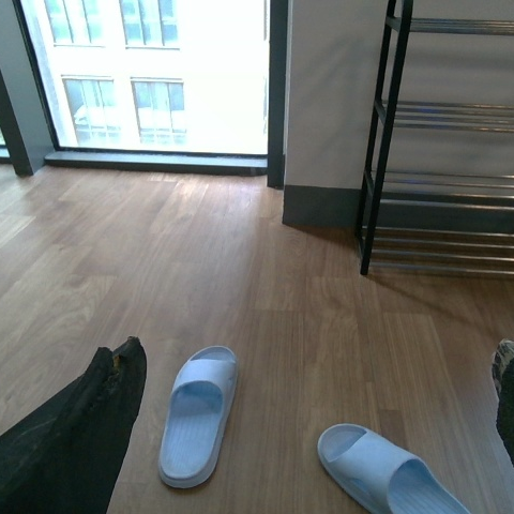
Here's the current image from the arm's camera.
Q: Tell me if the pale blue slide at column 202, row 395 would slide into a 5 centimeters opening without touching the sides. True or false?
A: false
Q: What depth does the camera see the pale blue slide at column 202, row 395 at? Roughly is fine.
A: around 68 centimeters
